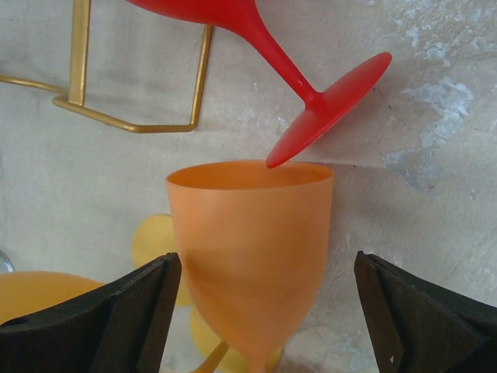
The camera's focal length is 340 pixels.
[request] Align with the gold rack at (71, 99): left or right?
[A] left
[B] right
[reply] A
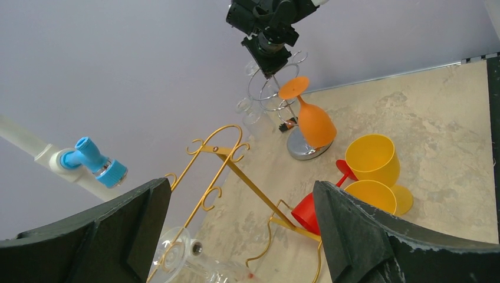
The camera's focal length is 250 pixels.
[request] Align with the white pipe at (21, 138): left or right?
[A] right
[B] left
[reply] B
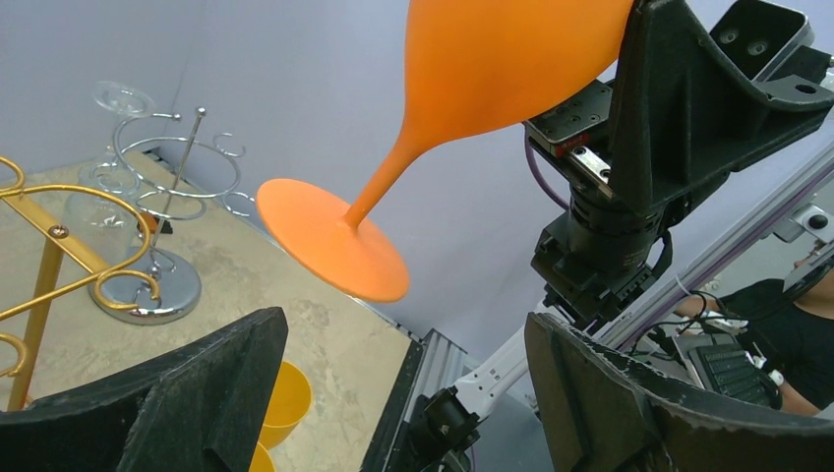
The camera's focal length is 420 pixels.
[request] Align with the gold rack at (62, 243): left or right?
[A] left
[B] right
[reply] A
